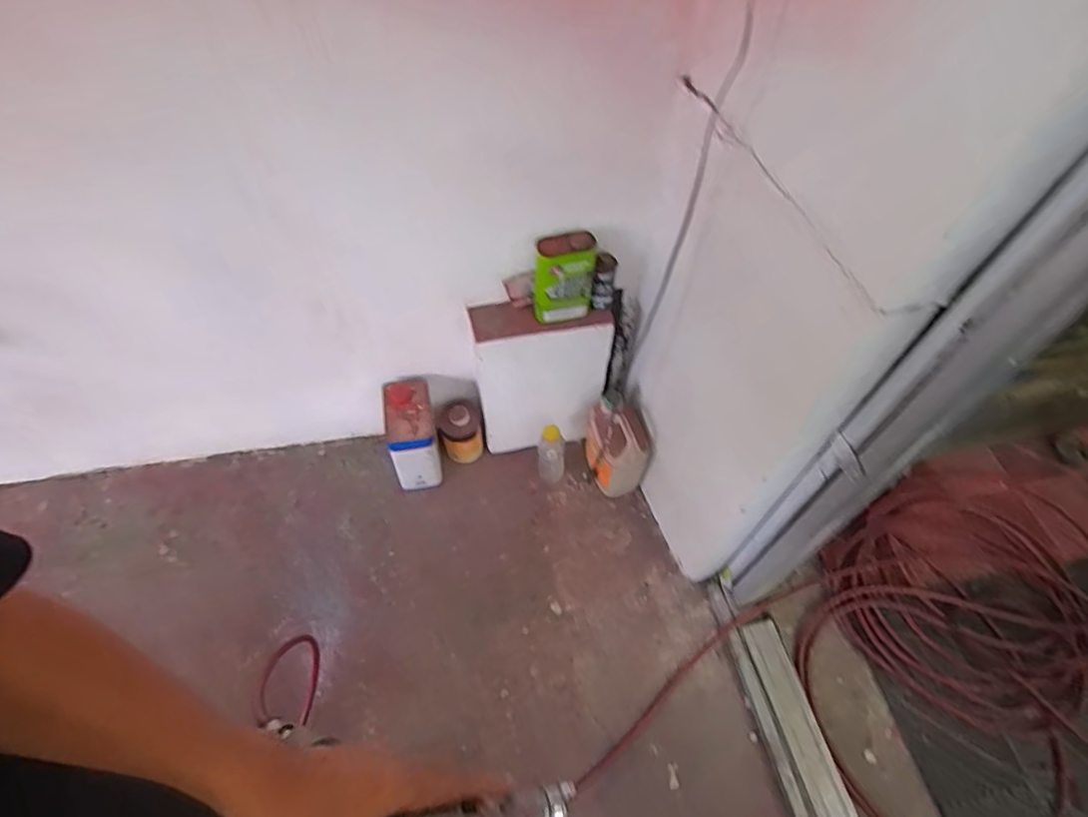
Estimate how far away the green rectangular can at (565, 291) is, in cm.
110.3
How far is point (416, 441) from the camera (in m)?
1.331
